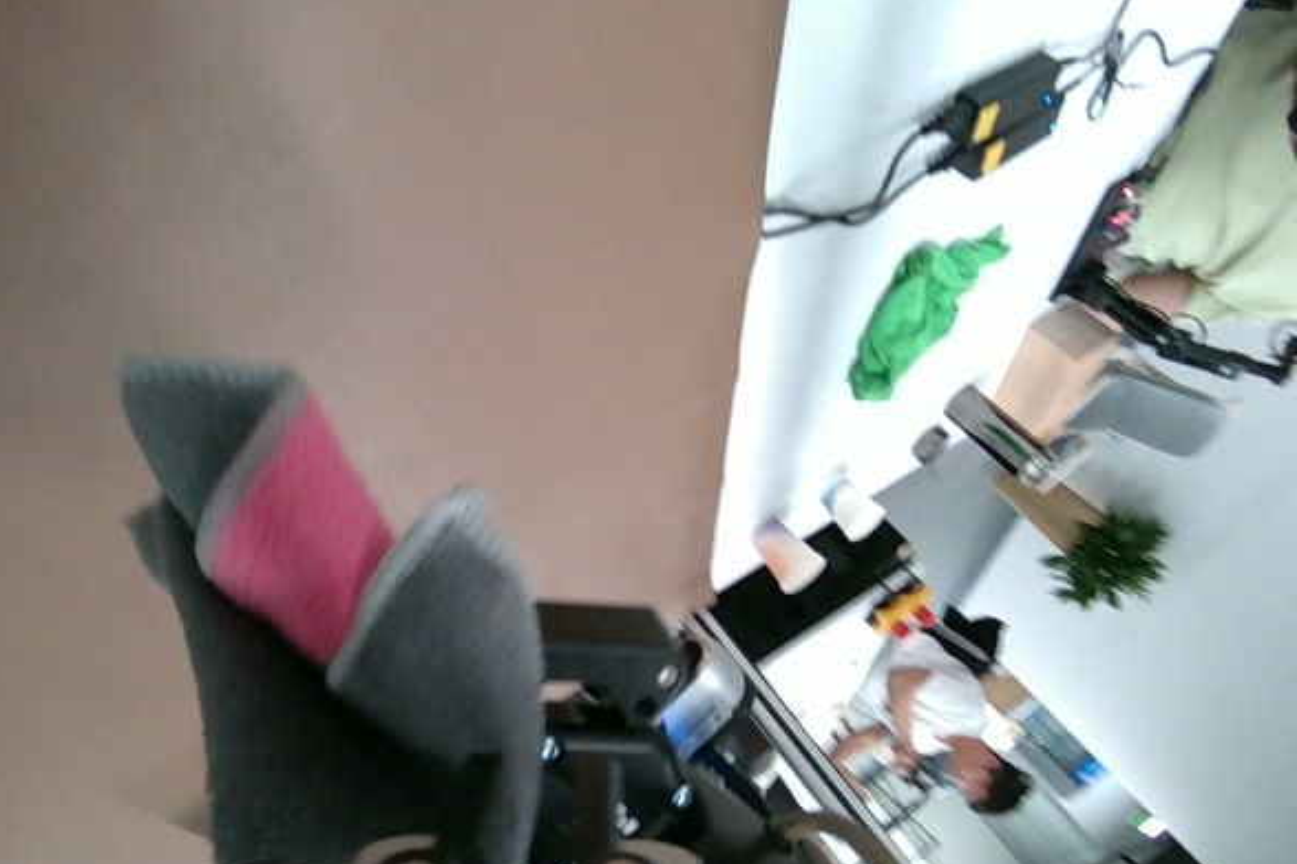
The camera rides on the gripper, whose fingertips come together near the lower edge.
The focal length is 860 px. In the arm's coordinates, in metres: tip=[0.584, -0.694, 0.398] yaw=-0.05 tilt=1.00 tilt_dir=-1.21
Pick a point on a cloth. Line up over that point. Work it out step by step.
Cloth: at (325, 573)
Going straight down, the gripper lands at: (521, 803)
Gap right in the image ≈ -0.011 m
Gap up in the image ≈ 0.024 m
Image right, in the arm's axes = (cos(yaw), sin(yaw)) = (cos(-0.05), sin(-0.05)) = (0.999, -0.050)
Image up, in the arm's axes = (-sin(yaw), cos(yaw)) = (0.050, 0.999)
Move = gap right * image right + gap up * image up = -0.011 * (0.999, -0.050) + 0.024 * (0.050, 0.999) = (-0.010, 0.025) m
Goal = tip + move = (0.584, -0.694) + (-0.010, 0.025) = (0.574, -0.669) m
Distance to move = sqrt((-0.010)^2 + 0.025^2) = 0.027 m
Already lined up (within 0.02 m)? 0.027 >= 0.02, so no
